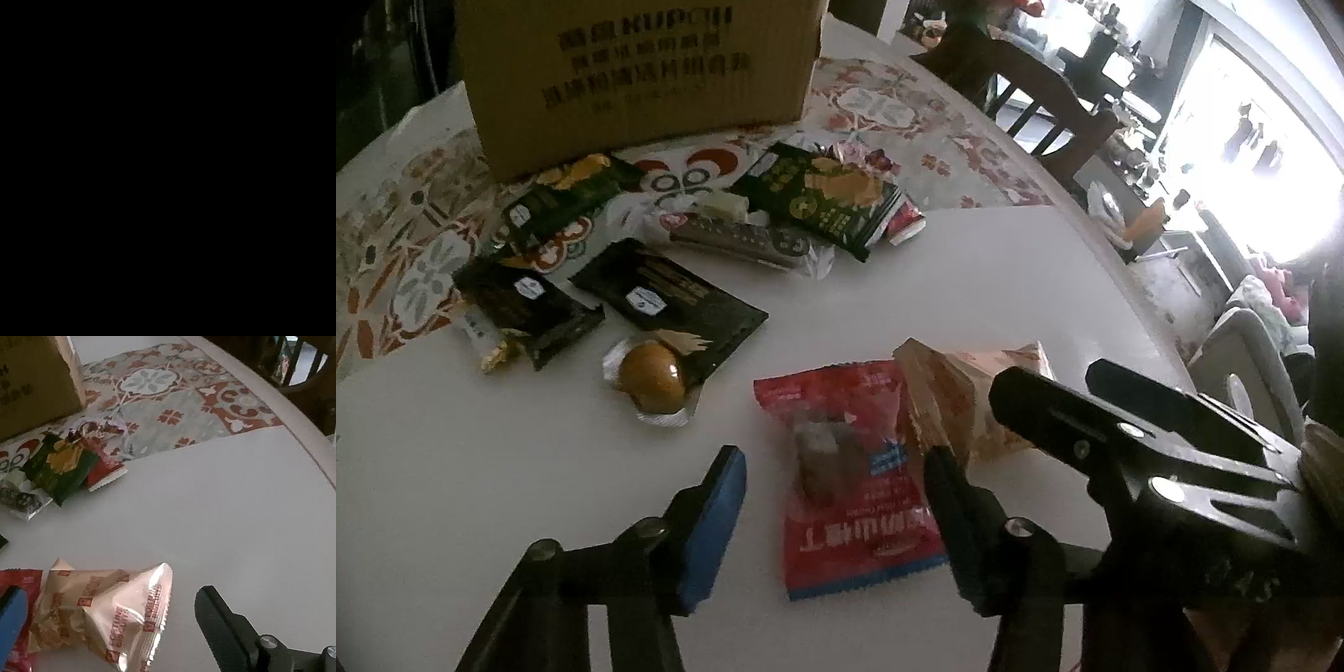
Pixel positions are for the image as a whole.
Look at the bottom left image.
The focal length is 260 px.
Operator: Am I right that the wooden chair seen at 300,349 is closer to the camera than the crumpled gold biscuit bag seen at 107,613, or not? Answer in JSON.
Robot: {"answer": false}
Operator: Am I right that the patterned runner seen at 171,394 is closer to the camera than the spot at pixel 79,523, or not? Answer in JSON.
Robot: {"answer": false}
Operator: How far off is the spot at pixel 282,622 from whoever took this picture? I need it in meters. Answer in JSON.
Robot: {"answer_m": 0.131}
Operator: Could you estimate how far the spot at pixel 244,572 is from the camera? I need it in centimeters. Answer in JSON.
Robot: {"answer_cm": 15.2}
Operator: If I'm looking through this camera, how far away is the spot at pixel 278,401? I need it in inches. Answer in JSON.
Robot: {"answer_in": 10.0}
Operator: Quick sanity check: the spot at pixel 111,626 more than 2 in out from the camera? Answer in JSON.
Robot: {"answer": true}
